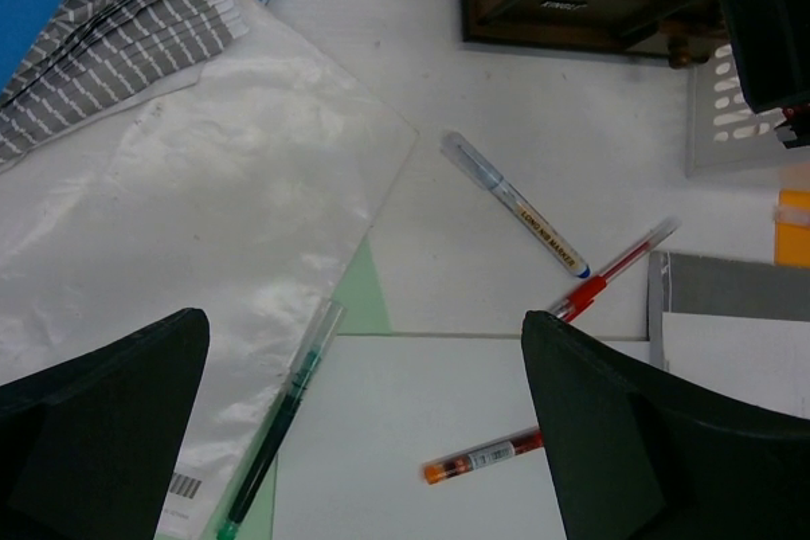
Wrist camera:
Suppose the picture is mirrored top-to-bottom. Is the orange-capped pen at (481, 453) then to the right or left of the plastic sleeve at (180, 230)? Answer: Right.
If the image's left-right axis were reversed, which side of the orange-capped pen at (481, 453) would the green pen at (278, 423) be on: left or right? Answer: Right.
Counting items across the picture from one side, which side, left or right, should you count from for the red pen at (617, 269) to be counted after the green pen at (278, 423)? Answer: Left.
Should someone who says the plastic sleeve at (180, 230) appears right of the gripper in the wrist camera view be corrected? Answer: Yes.
In OpenGL-style texture coordinates with v = 0 at the bottom of the image, which has the smaller v, the plastic sleeve at (180, 230) or the orange-capped pen at (481, 453)? Answer: The orange-capped pen.
